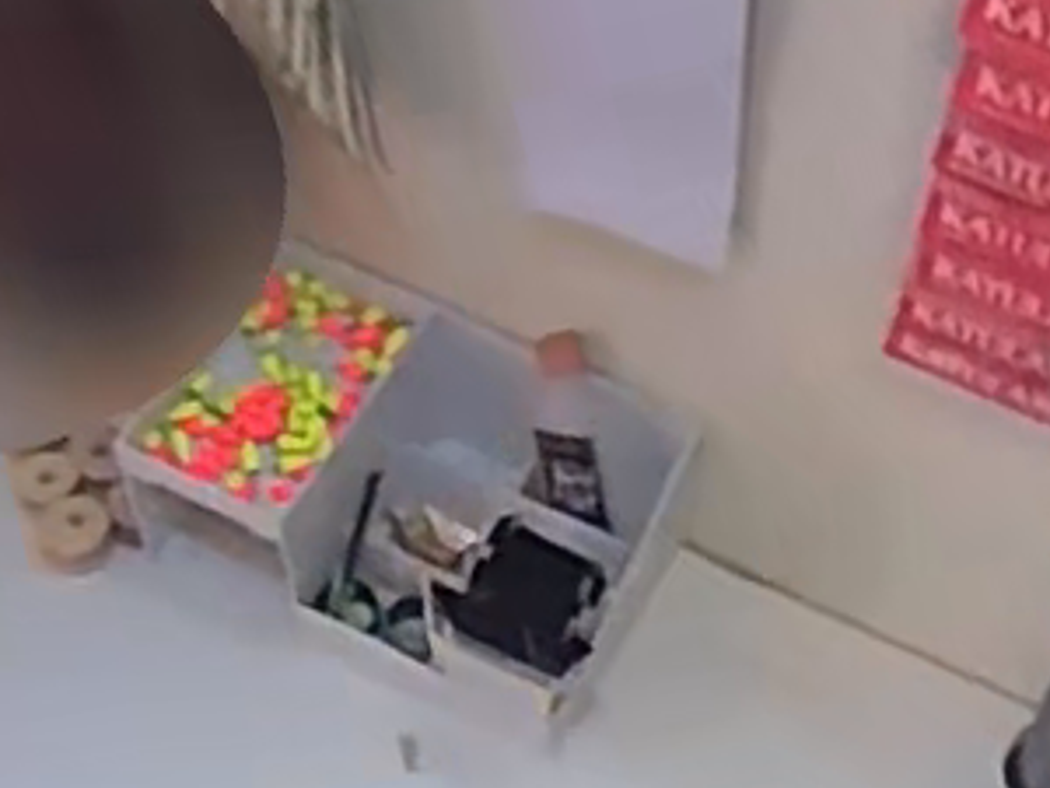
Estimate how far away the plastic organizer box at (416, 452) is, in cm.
95.2
